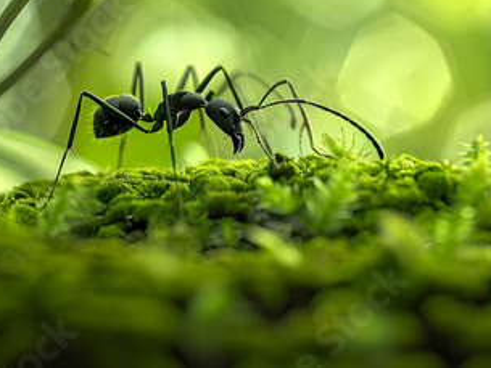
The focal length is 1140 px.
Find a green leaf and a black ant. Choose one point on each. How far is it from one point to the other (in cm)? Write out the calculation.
Green leaf: pixel (20, 150), depth ≈ 5.8 cm
Black ant: pixel (182, 108), depth ≈ 7.4 cm
Gap across the image ≈ 0.7 cm
Depth gap = 7.4 - 5.8 = 1.6 cm
Total distance = √(gap across the image² + depth gap²) = √(0.7² + 1.6²) = 1.7 cm
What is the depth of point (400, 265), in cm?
4.1
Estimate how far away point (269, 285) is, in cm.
4.1
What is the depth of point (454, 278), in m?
0.041
